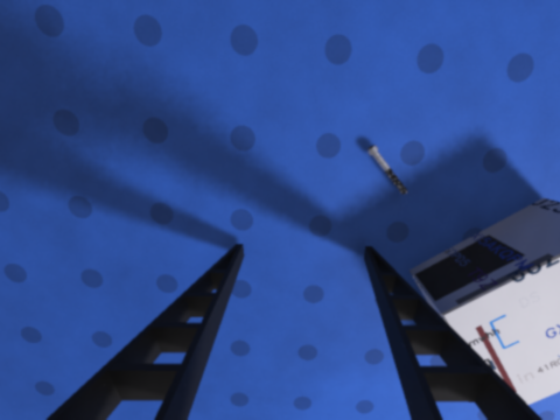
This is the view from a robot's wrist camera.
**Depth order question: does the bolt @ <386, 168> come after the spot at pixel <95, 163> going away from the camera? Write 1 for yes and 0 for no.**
0

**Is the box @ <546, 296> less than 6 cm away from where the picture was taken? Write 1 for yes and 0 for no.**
0

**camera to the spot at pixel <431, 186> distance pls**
That's 13.9 cm.

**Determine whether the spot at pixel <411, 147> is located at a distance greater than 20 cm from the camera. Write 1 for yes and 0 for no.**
0

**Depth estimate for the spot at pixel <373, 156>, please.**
Somewhere near 13.5 cm.

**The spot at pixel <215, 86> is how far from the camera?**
About 13.9 cm.

